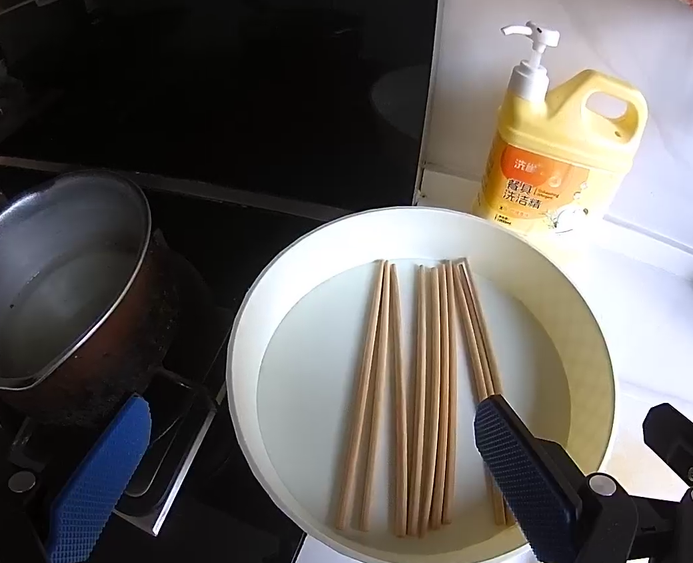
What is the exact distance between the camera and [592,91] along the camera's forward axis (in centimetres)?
27.7

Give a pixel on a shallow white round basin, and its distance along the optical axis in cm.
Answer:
[590, 343], 29.2 cm

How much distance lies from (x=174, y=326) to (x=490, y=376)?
25.1 centimetres

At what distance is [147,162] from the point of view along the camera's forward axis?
48.2 cm

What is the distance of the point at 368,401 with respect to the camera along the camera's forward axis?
0.302 metres

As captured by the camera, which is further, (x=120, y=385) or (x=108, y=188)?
(x=108, y=188)

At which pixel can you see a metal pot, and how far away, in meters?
(47, 283), 0.310 meters

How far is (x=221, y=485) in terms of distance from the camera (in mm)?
271

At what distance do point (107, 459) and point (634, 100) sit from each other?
1.366 ft

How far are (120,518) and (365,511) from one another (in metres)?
0.189

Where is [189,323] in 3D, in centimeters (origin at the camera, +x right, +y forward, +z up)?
(-13.4, 33.1, -3.6)

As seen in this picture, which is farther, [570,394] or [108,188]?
[570,394]

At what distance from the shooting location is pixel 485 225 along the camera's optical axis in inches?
13.79

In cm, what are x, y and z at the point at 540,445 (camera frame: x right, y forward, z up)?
(4.7, 8.4, -3.9)

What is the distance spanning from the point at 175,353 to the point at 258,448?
0.361ft

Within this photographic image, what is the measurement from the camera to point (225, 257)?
0.420 metres

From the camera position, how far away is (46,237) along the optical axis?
0.299 meters

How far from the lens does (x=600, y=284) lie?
1.358 ft

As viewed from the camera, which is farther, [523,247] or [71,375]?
[523,247]
